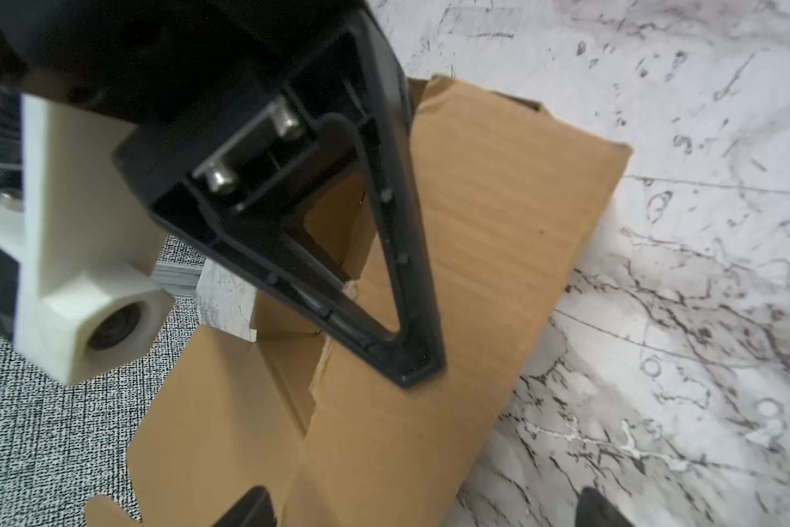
> Move the end effector until it points at the box near (x=531, y=190) — how far in each direction, sideways and vertical? I need it in centimeters.
right by 2.4 cm / up by 7.2 cm
> Forward gap along the gripper's pointing direction between gripper tips and the box near (x=531, y=190)? I need it in centimeters.
approx. 1.5 cm
